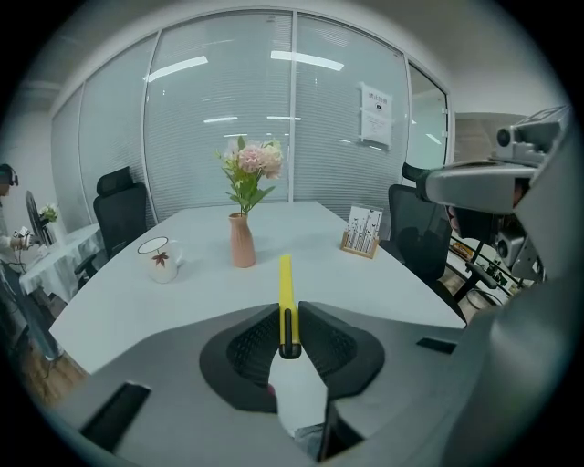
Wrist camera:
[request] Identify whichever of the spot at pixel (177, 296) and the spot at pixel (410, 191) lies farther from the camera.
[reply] From the camera's viewpoint, the farther of the spot at pixel (177, 296) and the spot at pixel (410, 191) is the spot at pixel (410, 191).
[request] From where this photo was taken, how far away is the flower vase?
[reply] In this image, the depth of the flower vase is roughly 31 cm.
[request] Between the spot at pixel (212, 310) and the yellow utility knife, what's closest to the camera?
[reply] Between the spot at pixel (212, 310) and the yellow utility knife, the one closer to the camera is the yellow utility knife.
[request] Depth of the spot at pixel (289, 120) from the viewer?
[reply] The distance between the lens and the spot at pixel (289, 120) is 76 cm.
